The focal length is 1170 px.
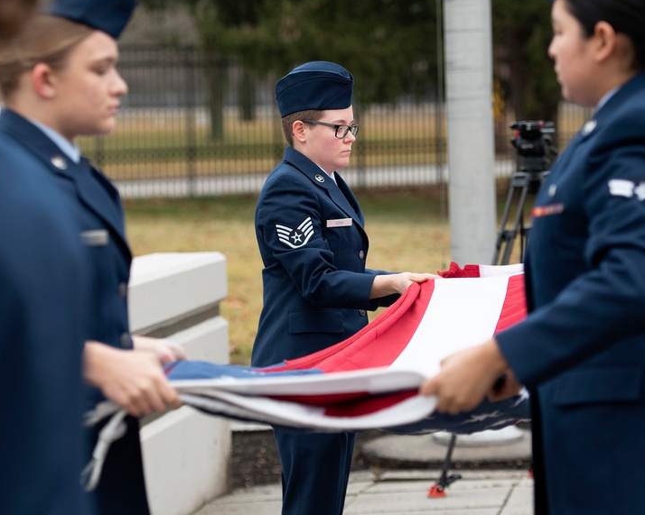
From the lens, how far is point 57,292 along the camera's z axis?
1453mm

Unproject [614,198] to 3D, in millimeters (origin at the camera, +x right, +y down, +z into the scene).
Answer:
(570, -115, 2280)

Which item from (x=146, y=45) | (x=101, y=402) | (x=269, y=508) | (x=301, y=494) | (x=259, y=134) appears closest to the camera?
(x=101, y=402)

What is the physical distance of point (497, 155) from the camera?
27.9m

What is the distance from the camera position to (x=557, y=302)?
7.49 ft

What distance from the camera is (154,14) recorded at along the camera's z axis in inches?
938

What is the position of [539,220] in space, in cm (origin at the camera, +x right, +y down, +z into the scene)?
(46, -8, 248)

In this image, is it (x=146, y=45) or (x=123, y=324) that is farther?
(x=146, y=45)

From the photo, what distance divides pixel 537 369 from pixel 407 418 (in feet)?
1.35

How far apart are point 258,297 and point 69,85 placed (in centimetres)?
954

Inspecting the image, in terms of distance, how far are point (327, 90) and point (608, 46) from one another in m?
1.70

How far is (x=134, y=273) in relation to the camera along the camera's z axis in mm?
5525

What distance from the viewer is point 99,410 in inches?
95.8

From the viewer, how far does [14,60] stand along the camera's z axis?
2461 millimetres

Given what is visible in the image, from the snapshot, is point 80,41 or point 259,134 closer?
point 80,41

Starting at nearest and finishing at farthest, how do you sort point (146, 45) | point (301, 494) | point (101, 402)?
point (101, 402) < point (301, 494) < point (146, 45)

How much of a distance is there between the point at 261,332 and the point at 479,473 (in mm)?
2721

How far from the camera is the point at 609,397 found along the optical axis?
2345mm

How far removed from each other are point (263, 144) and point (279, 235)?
2234cm

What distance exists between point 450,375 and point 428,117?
3720cm

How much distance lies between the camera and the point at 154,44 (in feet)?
76.8

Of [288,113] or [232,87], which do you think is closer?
[288,113]

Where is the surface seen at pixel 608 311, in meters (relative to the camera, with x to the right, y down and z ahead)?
(0.54, 0.10, 2.22)
